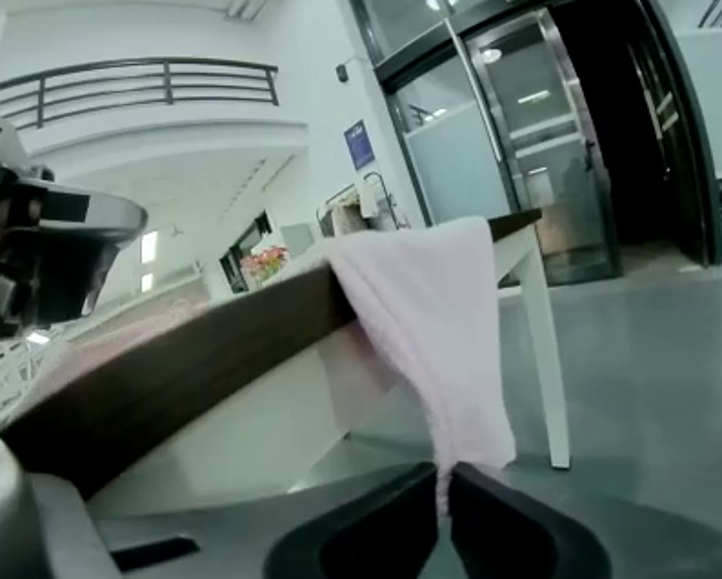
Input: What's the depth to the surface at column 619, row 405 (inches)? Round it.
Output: Around 27 in.
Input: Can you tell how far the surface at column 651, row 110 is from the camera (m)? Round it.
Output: The camera is 1.40 m from the surface at column 651, row 110.
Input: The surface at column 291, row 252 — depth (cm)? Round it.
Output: It's 358 cm away.
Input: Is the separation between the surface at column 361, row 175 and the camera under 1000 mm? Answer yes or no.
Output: No
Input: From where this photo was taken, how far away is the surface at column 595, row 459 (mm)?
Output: 558 mm.
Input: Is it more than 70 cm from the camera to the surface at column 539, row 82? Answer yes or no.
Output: Yes
